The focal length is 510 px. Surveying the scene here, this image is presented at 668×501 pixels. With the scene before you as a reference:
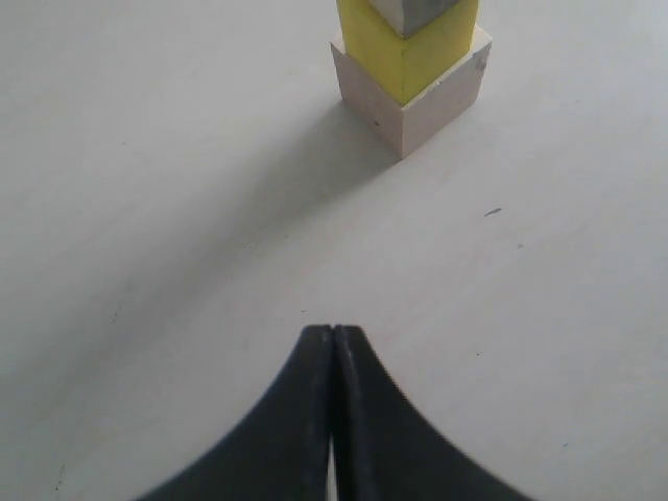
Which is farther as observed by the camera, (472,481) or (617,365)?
(617,365)

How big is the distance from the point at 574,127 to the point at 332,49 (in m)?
0.198

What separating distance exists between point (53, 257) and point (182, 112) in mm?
161

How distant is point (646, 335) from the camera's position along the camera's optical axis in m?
0.356

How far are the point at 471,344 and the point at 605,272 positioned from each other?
109mm

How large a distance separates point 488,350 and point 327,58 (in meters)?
0.274

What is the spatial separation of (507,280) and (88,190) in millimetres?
350

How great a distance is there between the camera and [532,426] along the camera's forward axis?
0.349 meters

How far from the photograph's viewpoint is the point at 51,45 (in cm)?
49.0

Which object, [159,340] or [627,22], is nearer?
[159,340]

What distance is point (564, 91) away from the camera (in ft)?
1.356

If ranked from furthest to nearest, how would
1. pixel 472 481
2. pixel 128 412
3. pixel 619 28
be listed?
pixel 619 28 > pixel 128 412 > pixel 472 481

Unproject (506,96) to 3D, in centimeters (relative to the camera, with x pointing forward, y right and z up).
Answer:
(41.8, 14.1, 10.6)

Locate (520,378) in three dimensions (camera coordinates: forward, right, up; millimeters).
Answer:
(358, 130, -105)

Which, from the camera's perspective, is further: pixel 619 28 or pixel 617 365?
pixel 619 28

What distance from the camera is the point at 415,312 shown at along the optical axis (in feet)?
1.245

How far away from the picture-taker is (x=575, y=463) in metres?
0.339

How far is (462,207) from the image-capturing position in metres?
0.397

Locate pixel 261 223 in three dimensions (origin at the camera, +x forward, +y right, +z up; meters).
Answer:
(0.414, -0.057, 0.003)

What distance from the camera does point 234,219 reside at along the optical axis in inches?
16.46

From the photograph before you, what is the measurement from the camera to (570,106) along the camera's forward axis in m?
0.409

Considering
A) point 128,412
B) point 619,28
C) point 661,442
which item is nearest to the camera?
point 661,442

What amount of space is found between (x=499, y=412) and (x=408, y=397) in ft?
0.202
